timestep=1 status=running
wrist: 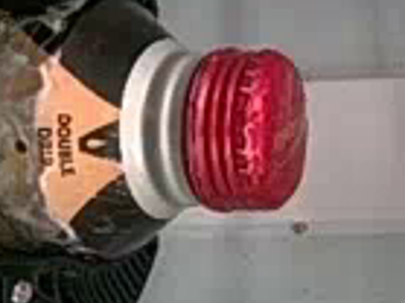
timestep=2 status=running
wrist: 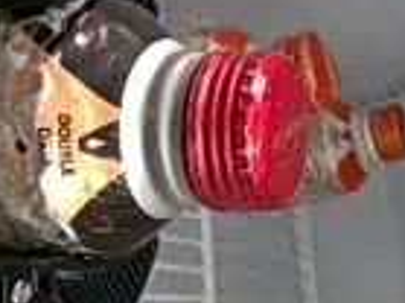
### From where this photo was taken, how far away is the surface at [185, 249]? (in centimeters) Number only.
41.8

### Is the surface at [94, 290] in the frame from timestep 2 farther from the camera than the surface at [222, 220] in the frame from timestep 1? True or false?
false

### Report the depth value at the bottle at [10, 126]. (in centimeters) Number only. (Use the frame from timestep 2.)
14.1

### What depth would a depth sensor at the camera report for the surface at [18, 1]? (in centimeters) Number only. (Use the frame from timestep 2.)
14.5

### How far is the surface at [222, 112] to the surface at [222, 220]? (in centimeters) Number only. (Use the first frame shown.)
25.0

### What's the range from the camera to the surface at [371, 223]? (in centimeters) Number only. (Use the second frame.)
53.8

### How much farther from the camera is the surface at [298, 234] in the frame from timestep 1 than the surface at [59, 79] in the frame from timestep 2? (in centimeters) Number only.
24.3

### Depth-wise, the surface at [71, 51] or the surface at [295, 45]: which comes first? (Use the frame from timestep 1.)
surface at [71, 51]

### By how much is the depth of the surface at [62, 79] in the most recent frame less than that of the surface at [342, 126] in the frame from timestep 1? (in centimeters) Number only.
22.9

